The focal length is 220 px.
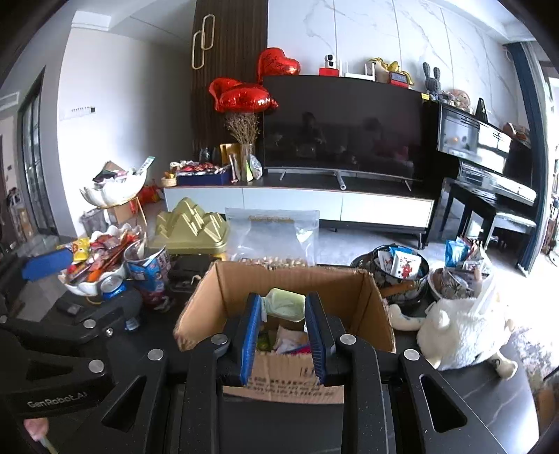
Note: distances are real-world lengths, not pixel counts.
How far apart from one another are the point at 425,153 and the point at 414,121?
26.3 cm

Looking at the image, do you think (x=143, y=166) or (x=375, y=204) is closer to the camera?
(x=143, y=166)

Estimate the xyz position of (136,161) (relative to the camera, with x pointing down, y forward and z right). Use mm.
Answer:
(-984, 2097, -1830)

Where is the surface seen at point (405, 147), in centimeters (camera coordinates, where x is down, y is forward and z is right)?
(-69.2, 131.5, 91.3)

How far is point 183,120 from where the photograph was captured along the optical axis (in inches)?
113.26

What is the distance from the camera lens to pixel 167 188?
140.2 centimetres

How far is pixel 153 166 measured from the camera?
2.429 m

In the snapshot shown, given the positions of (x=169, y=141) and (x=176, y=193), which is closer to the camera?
(x=176, y=193)

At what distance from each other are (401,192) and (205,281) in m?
1.425

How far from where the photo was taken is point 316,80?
3.816ft

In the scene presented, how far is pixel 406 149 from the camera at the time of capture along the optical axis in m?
1.322

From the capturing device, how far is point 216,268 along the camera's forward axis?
31.7 centimetres

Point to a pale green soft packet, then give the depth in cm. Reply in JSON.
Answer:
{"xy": [285, 305], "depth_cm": 12.7}

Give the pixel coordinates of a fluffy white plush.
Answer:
[461, 335]

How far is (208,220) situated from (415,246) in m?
1.500

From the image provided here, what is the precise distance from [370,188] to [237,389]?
1380 mm

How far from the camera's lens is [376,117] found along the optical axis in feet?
4.072

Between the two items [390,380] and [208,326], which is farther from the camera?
[208,326]

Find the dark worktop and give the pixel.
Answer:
[482,395]

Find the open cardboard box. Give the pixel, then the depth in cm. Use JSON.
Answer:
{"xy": [224, 300], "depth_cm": 34.7}

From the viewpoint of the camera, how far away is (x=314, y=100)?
1.248 meters
